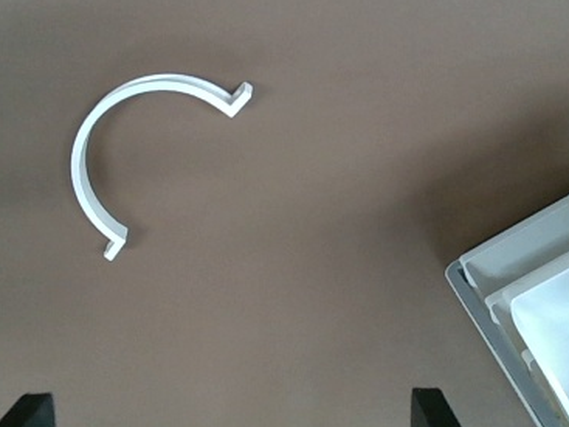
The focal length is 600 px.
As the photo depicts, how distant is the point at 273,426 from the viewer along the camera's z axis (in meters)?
0.672

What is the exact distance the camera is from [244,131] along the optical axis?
51.5cm

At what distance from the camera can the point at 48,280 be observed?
22.00 inches

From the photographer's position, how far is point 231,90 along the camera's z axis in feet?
1.632

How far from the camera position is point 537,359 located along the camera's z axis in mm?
454

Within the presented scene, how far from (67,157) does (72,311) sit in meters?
0.158

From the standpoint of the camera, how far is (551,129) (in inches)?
21.52

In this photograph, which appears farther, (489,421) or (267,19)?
(489,421)

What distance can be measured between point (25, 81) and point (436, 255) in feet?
1.328

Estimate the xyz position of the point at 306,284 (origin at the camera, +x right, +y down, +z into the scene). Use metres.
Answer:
(0.021, 0.069, 0.593)

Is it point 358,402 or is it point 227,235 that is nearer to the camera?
point 227,235

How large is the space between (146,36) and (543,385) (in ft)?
1.305

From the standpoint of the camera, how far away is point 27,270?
552 mm

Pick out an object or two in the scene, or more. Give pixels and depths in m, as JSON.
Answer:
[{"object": "white curved strip", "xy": [86, 143], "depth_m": 0.498}]

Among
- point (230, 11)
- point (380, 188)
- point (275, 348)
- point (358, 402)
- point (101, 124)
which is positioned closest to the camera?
point (230, 11)

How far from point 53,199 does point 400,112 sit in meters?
0.314

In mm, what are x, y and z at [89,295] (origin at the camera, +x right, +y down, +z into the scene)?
(-185, 77, 571)

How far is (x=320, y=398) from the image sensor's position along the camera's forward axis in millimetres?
661
